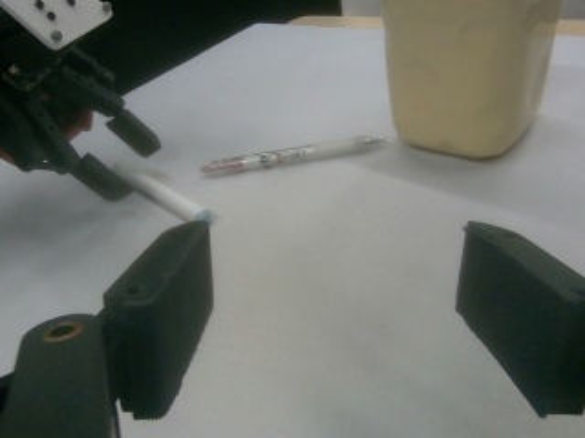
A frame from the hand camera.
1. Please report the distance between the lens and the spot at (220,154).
35.1 cm
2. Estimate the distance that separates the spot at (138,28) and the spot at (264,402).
126.9 cm
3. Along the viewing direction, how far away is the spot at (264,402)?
17.6 cm
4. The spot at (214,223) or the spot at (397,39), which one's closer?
the spot at (397,39)
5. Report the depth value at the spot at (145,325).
6.7 cm
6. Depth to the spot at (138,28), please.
117.4 cm
